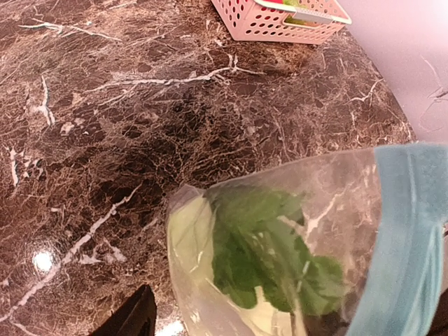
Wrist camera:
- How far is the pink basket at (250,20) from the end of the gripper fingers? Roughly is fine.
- around 12 in
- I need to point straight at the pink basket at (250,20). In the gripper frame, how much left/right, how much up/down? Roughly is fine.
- 2 in to the right; 6 in up
